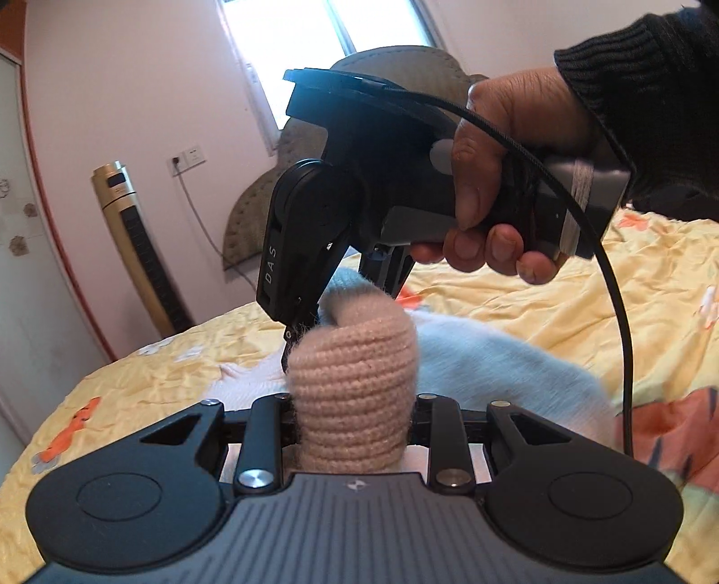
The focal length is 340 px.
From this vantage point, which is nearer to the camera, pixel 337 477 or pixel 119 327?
pixel 337 477

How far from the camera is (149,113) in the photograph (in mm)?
1103

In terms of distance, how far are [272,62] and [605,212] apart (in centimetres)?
164.2

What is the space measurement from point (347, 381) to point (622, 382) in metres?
0.200

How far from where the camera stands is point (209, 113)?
1.202 m

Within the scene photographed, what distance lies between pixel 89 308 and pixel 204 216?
0.727 m

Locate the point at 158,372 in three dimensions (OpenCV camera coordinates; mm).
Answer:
(-330, 122, 487)

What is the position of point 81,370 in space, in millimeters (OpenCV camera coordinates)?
(-1113, 290, 1010)

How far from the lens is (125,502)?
44 mm

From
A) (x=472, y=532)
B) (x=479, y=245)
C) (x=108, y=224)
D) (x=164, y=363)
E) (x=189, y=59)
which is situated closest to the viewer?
(x=472, y=532)

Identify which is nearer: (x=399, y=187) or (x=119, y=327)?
(x=399, y=187)

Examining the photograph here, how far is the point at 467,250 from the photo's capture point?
14.0cm

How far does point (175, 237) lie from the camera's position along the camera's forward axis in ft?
4.188

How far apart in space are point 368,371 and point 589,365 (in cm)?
20.1

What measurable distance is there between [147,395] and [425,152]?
1.632 feet

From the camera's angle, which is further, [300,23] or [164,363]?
[300,23]

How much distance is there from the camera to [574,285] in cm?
30.2

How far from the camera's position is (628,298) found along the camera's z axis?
0.244 meters

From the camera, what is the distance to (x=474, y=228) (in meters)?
0.137

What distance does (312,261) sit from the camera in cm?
15.5

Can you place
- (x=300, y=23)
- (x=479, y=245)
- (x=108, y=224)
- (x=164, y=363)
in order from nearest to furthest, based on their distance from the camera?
(x=479, y=245)
(x=164, y=363)
(x=108, y=224)
(x=300, y=23)

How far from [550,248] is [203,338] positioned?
1.971 ft

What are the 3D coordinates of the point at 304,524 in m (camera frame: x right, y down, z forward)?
(-0.009, 0.039, 0.048)
